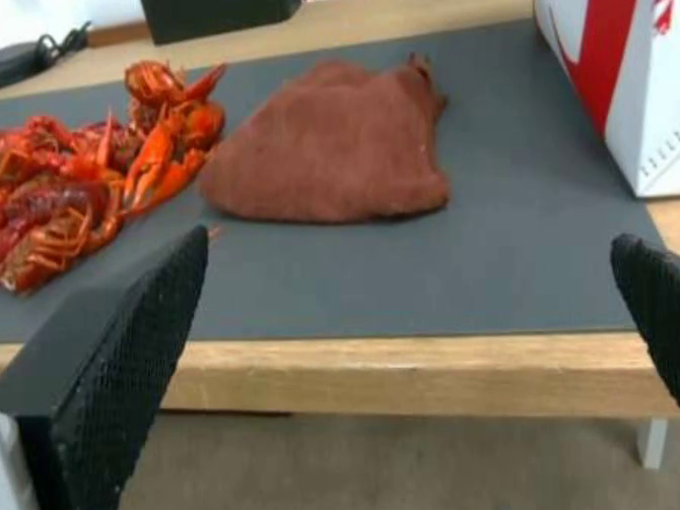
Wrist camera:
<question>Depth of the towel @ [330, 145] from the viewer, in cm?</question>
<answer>33.7</answer>
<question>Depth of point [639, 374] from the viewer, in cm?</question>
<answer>18.8</answer>
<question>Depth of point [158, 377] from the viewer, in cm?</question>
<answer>9.6</answer>
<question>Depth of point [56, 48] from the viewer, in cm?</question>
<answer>84.0</answer>
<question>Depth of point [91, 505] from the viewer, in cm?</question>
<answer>7.5</answer>
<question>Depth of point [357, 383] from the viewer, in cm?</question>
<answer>22.2</answer>
